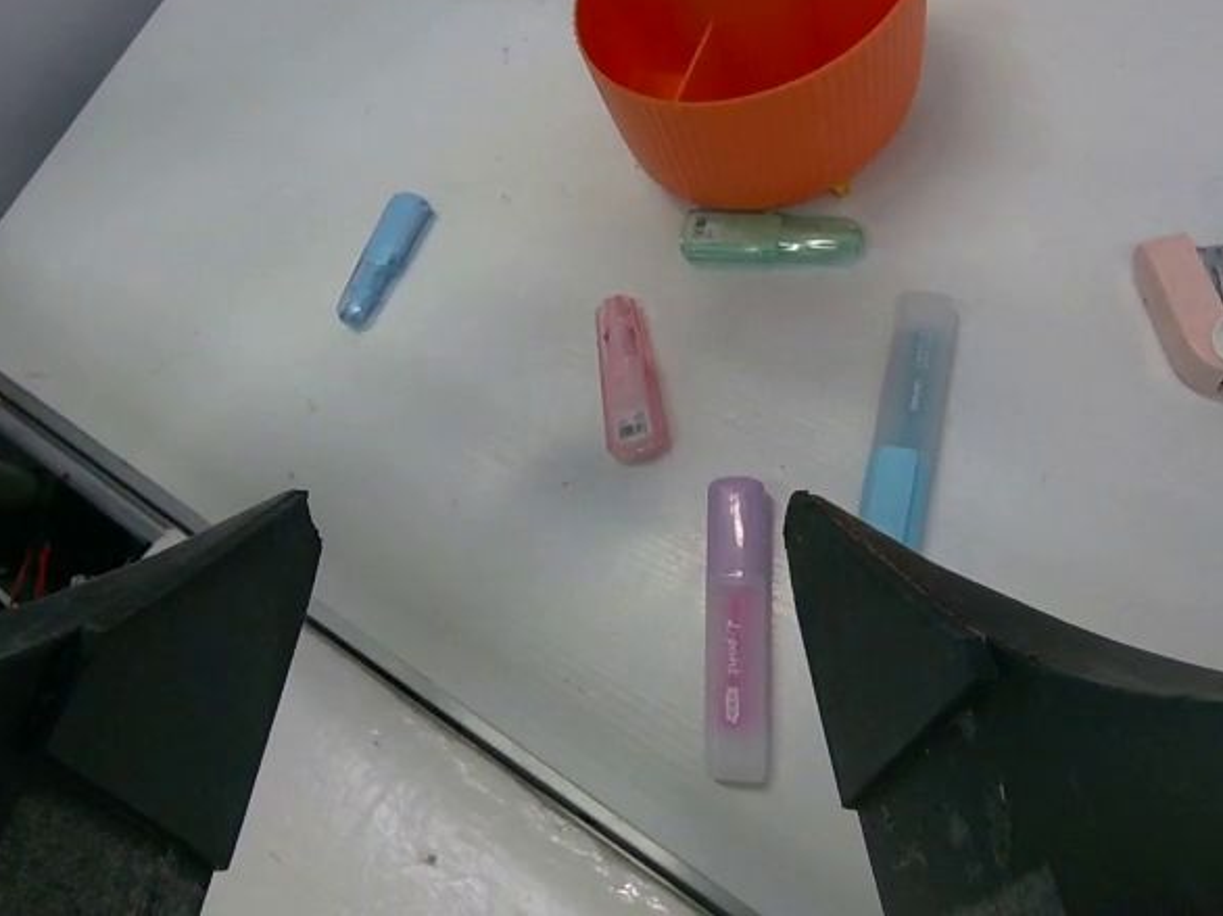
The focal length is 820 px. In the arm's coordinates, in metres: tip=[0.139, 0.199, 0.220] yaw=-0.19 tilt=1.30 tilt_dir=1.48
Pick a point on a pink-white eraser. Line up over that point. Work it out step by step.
Pink-white eraser: pixel (1188, 314)
Spot straight below the gripper: (752, 648)
Gap right in the image ≈ 0.171 m
Gap up in the image ≈ 0.110 m
Image right, in the arm's axes = (cos(yaw), sin(yaw)) = (cos(-0.19), sin(-0.19)) = (0.982, -0.189)
Image up, in the arm's axes = (-sin(yaw), cos(yaw)) = (0.189, 0.982)
Move = gap right * image right + gap up * image up = 0.171 * (0.982, -0.189) + 0.110 * (0.189, 0.982) = (0.189, 0.076) m
New position = tip + move = (0.139, 0.199) + (0.189, 0.076) = (0.328, 0.275) m
Length of the move = sqrt(0.189^2 + 0.076^2) = 0.204 m
Lined up before the move (within 0.02 m)? 0.204 >= 0.02, so no
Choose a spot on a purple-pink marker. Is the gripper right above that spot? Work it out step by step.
Purple-pink marker: pixel (739, 631)
Spot straight below the gripper: (752, 648)
Gap right in the image ≈ -0.004 m
Gap up in the image ≈ 0.007 m
Image right, in the arm's axes = (cos(yaw), sin(yaw)) = (cos(-0.19), sin(-0.19)) = (0.982, -0.189)
Image up, in the arm's axes = (-sin(yaw), cos(yaw)) = (0.189, 0.982)
Move = gap right * image right + gap up * image up = -0.004 * (0.982, -0.189) + 0.007 * (0.189, 0.982) = (-0.003, 0.008) m
New position = tip + move = (0.139, 0.199) + (-0.003, 0.008) = (0.136, 0.207) m
Length of the move = sqrt((-0.003)^2 + 0.008^2) = 0.009 m
Lined up (within 0.02 m)? 0.009 < 0.02, so yes
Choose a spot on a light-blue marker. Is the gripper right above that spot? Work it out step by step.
Light-blue marker: pixel (910, 422)
Spot straight below the gripper: (752, 648)
Gap right in the image ≈ 0.070 m
Gap up in the image ≈ 0.085 m
Image right, in the arm's axes = (cos(yaw), sin(yaw)) = (cos(-0.19), sin(-0.19)) = (0.982, -0.189)
Image up, in the arm's axes = (-sin(yaw), cos(yaw)) = (0.189, 0.982)
Move = gap right * image right + gap up * image up = 0.070 * (0.982, -0.189) + 0.085 * (0.189, 0.982) = (0.085, 0.070) m
New position = tip + move = (0.139, 0.199) + (0.085, 0.070) = (0.224, 0.269) m
Length of the move = sqrt(0.085^2 + 0.070^2) = 0.110 m
Lined up (within 0.02 m)? 0.110 >= 0.02, so no
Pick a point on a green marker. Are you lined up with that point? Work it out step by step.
Green marker: pixel (771, 236)
Spot straight below the gripper: (752, 648)
Gap right in the image ≈ 0.023 m
Gap up in the image ≈ 0.186 m
Image right, in the arm's axes = (cos(yaw), sin(yaw)) = (cos(-0.19), sin(-0.19)) = (0.982, -0.189)
Image up, in the arm's axes = (-sin(yaw), cos(yaw)) = (0.189, 0.982)
Move = gap right * image right + gap up * image up = 0.023 * (0.982, -0.189) + 0.186 * (0.189, 0.982) = (0.058, 0.178) m
New position = tip + move = (0.139, 0.199) + (0.058, 0.178) = (0.197, 0.377) m
Length of the move = sqrt(0.058^2 + 0.178^2) = 0.187 m
Lined up (within 0.02 m)? 0.187 >= 0.02, so no
